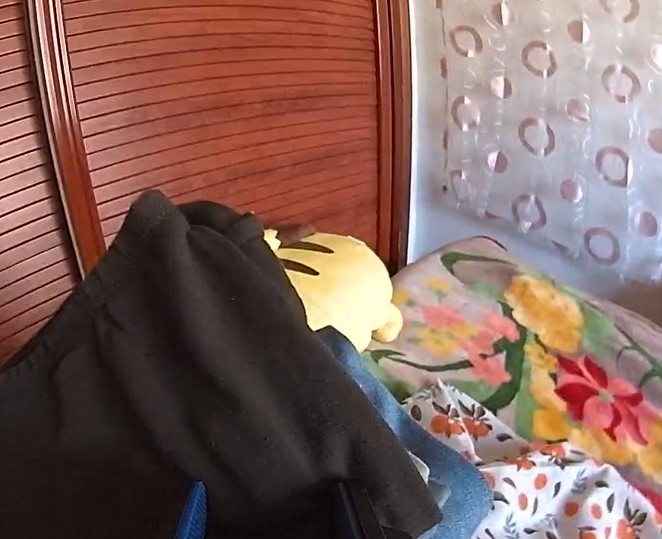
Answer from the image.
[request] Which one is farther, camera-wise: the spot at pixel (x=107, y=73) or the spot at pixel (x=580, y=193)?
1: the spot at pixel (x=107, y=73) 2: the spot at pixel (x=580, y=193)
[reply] 2: the spot at pixel (x=580, y=193)
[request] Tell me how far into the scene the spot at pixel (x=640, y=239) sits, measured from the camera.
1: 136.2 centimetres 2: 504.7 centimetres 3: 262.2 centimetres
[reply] 1: 136.2 centimetres
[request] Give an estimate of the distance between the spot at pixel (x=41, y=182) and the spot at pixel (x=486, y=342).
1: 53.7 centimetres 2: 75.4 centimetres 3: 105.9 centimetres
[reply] 2: 75.4 centimetres
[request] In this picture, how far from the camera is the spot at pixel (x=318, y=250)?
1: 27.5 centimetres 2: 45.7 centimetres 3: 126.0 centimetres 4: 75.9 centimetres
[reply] 4: 75.9 centimetres
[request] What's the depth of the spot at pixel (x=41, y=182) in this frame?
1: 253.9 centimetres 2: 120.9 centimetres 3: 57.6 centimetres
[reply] 3: 57.6 centimetres
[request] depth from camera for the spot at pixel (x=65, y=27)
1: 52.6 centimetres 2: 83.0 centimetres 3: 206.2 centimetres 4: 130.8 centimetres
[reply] 1: 52.6 centimetres
